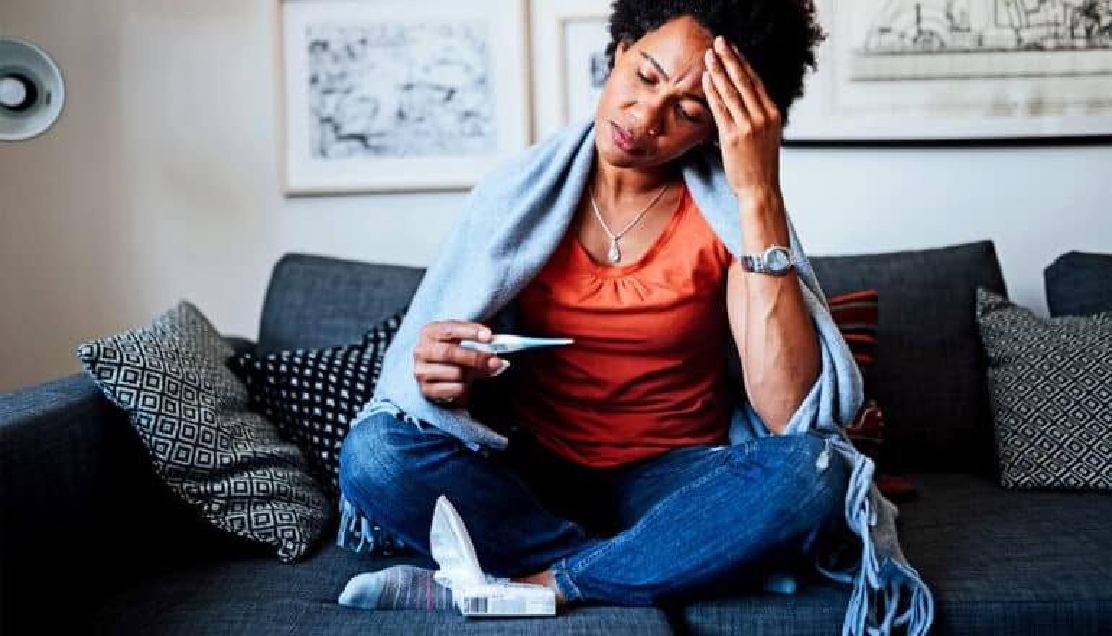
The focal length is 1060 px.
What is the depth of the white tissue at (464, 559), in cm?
137.8
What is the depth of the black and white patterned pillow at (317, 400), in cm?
177.8
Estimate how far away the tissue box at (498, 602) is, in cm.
134.3
